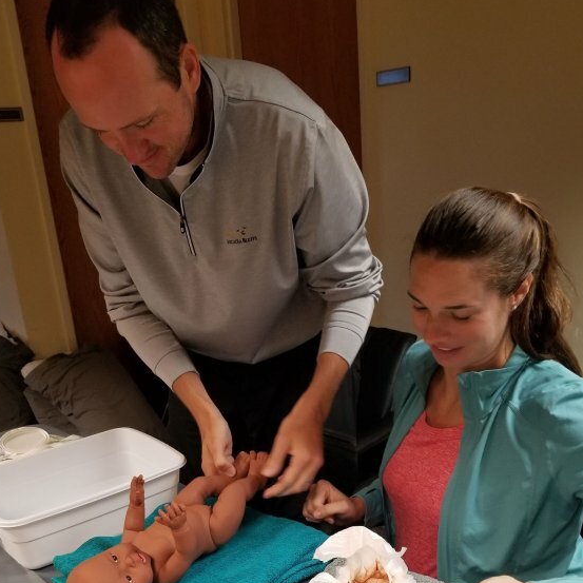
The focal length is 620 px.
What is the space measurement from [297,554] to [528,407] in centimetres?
44

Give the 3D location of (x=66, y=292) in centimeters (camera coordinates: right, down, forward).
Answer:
(-111, 0, 306)

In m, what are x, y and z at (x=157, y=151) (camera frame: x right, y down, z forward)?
(-0.23, -0.24, 1.05)

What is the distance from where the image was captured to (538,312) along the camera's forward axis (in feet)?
3.57

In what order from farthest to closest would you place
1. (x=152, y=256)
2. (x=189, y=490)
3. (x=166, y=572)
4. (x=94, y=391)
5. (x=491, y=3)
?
(x=94, y=391) → (x=491, y=3) → (x=152, y=256) → (x=189, y=490) → (x=166, y=572)

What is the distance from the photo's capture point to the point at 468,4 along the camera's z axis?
227cm

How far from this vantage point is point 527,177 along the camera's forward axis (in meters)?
2.26

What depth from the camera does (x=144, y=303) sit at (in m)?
1.44

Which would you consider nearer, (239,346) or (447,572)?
(447,572)

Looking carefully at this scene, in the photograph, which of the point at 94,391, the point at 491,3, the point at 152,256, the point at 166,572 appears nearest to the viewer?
the point at 166,572

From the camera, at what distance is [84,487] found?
1.24 metres

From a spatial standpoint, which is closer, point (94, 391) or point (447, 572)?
point (447, 572)

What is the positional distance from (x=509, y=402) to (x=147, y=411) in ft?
6.81

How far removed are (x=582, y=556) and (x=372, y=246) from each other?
6.62 feet

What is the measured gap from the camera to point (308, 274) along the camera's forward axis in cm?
132

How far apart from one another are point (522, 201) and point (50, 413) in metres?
2.36

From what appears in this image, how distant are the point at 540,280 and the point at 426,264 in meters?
0.21

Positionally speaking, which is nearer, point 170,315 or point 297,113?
point 297,113

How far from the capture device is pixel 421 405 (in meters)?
1.23

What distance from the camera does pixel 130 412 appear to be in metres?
2.74

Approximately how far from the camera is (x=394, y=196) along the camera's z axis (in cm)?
276

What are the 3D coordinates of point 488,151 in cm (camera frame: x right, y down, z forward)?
(76, -54, 236)

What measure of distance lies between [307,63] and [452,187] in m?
1.01
